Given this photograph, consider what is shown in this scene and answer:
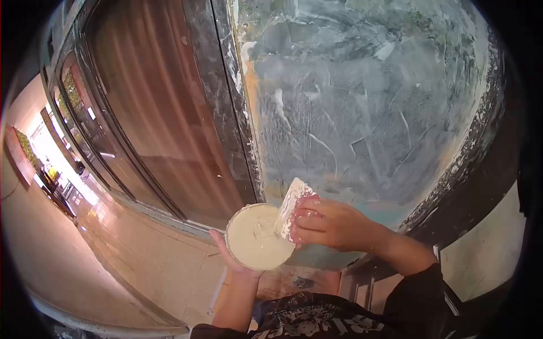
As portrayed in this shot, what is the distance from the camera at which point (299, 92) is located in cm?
31.2

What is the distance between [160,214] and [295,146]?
4.727 feet

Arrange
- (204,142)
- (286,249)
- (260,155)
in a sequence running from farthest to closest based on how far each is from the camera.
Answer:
(204,142) → (260,155) → (286,249)

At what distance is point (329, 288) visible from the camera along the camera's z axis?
43.67 inches

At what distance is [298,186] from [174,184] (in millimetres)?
1123

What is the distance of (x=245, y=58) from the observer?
282 millimetres

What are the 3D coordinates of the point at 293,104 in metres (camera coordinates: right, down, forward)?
(0.058, -0.142, 0.338)

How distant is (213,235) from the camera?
35.0 cm

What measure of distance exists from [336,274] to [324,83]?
4.731 ft

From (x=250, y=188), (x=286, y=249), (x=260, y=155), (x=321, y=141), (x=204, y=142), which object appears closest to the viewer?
(x=286, y=249)

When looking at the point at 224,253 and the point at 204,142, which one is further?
the point at 204,142

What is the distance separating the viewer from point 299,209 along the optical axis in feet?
1.019

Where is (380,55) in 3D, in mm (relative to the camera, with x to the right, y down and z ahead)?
(203, -206, 201)

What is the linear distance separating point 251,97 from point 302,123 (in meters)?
0.125

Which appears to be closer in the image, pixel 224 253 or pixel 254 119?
pixel 224 253

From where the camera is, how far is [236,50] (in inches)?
10.80

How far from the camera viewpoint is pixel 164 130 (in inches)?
33.24

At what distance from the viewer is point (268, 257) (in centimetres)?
32.5

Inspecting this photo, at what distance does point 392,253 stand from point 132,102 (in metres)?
1.168

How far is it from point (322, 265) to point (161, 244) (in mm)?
1610

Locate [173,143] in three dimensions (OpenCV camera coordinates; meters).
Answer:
(-0.533, -0.172, 0.910)

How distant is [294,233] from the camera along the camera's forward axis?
0.303 metres
